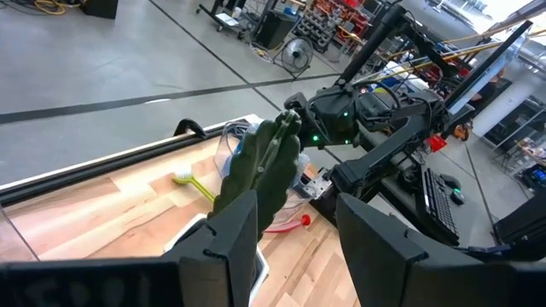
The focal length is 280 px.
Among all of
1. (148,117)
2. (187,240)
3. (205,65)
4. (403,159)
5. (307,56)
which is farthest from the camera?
(307,56)

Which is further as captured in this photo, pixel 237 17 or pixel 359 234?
pixel 237 17

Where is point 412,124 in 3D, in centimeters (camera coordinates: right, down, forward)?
(33.9, -7.9, 68.1)

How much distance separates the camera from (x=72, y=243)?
1.365 ft

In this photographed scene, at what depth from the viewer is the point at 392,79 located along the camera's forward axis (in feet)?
4.080

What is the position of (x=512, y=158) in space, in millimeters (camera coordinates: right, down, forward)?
(4248, 39, 4901)

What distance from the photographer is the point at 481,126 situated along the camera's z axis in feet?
16.701

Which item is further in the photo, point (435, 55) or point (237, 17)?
point (237, 17)

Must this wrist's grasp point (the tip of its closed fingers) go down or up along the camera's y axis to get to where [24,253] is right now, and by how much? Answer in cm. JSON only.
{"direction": "down", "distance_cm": 11.6}

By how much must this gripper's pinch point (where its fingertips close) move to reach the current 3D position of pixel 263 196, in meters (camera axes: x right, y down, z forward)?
(-0.022, 0.019, 0.152)

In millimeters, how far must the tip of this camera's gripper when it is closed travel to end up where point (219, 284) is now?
59

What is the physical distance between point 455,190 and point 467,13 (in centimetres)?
439.9

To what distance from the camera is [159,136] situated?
1.894 meters

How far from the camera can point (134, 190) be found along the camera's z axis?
536mm

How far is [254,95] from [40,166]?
6.851 feet

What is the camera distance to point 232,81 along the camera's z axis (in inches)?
120.28

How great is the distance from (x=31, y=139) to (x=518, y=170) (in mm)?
6559

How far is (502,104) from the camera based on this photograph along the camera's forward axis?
4862 millimetres

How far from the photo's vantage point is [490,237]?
311.6 cm

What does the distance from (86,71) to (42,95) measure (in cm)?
44.3

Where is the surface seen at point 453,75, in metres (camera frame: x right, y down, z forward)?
(0.698, -0.316, 1.073)

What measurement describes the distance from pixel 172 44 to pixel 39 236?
117.86 inches

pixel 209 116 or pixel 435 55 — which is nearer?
pixel 435 55

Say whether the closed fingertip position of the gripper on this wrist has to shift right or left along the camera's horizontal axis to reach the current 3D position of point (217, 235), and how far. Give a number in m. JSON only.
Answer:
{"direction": "left", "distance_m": 0.025}

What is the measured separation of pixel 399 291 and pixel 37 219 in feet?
1.741

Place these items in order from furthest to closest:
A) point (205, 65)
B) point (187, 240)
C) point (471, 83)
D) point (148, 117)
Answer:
point (205, 65)
point (148, 117)
point (471, 83)
point (187, 240)

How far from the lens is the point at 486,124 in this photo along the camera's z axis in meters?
5.039
